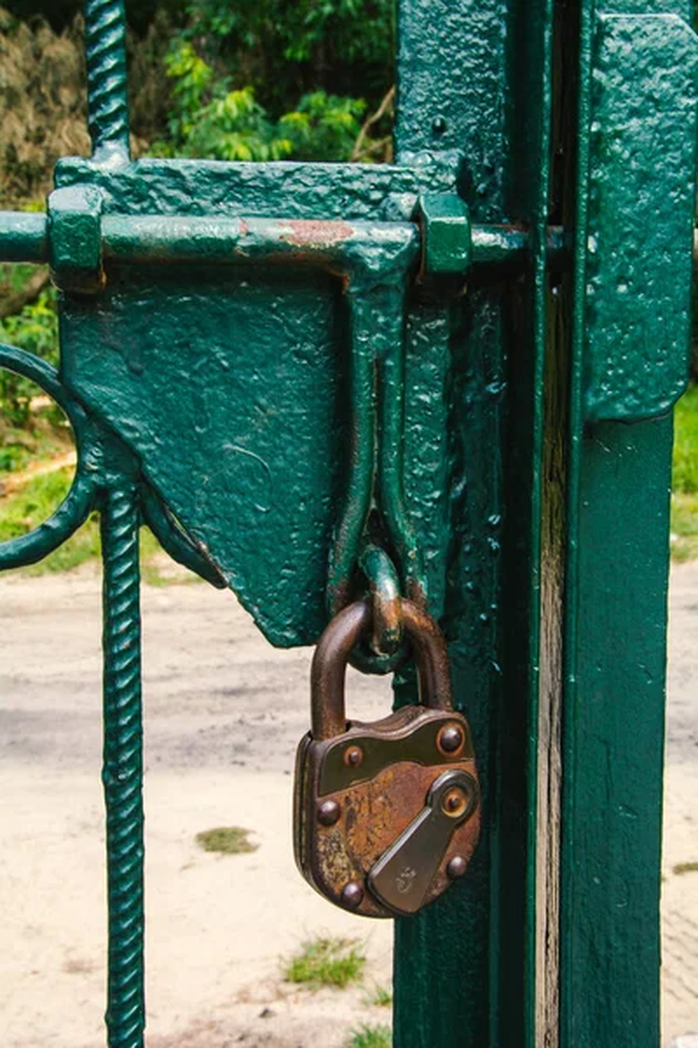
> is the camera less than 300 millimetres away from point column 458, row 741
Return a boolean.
False
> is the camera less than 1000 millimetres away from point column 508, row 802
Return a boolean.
True
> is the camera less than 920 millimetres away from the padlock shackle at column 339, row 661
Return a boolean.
True
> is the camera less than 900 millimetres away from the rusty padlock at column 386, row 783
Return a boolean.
True
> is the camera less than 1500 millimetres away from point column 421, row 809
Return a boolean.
True
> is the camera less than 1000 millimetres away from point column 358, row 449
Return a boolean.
True
